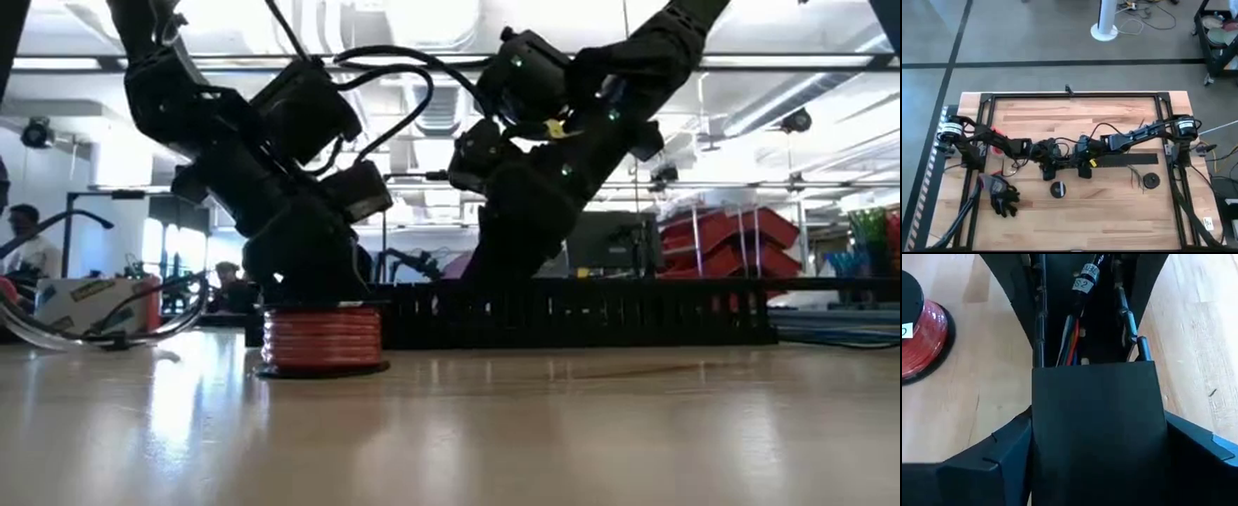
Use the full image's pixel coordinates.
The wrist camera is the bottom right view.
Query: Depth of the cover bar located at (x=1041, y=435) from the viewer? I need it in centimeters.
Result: Approx. 8.4 cm.
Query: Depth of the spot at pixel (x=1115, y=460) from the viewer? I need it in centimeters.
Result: Approx. 8.0 cm.
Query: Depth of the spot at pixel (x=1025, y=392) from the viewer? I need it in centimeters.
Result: Approx. 14.2 cm.
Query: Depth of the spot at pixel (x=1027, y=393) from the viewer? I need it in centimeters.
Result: Approx. 14.2 cm.
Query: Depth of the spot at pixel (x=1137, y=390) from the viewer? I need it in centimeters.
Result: Approx. 8.6 cm.
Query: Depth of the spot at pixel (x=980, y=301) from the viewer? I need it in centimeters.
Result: Approx. 16.5 cm.
